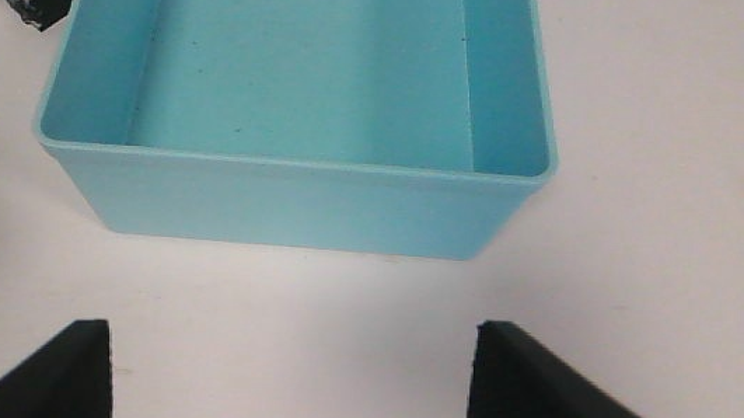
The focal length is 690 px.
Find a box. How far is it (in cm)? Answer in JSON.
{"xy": [300, 65], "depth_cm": 46.2}
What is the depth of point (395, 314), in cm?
38.9
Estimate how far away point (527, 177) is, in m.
0.31
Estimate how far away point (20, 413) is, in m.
0.08
